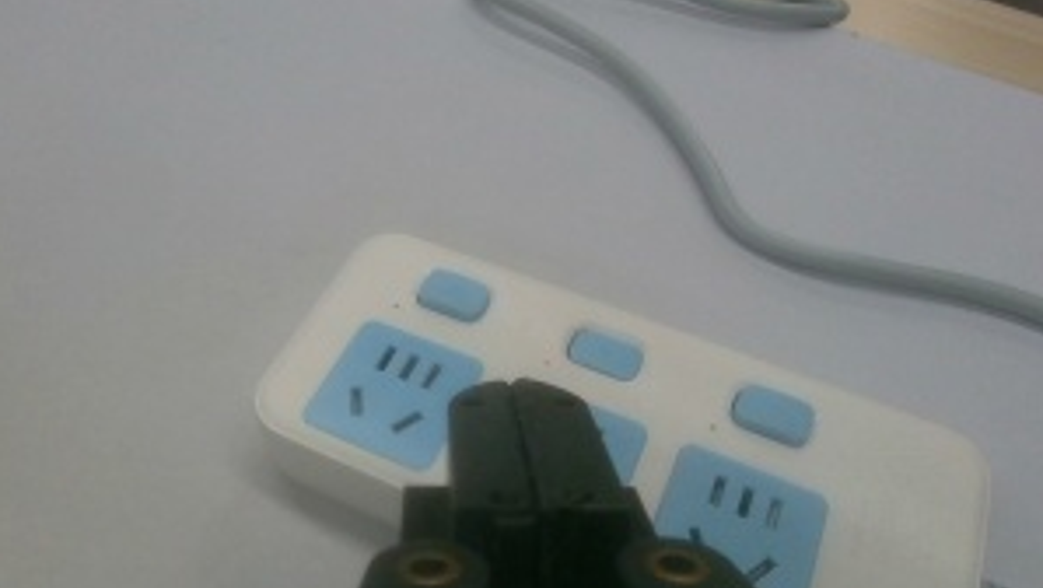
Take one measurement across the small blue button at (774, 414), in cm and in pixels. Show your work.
Actual span ≈ 1.9 cm
Endpoints: (735, 399), (813, 430)
Apparent span = √((813 - 735)² + (430 - 399)²) = 84 px
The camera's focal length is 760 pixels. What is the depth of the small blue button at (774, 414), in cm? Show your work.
Depth = focal length × actual span / apparent span = 760 × 1.9 / 84 = 17.2 cm
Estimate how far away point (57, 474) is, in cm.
20.6
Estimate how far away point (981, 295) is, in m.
0.232
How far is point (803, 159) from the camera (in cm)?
26.9
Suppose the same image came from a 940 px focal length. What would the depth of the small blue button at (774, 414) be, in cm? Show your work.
Depth = focal length × actual span / apparent span = 940 × 1.9 / 84 = 21.3 cm
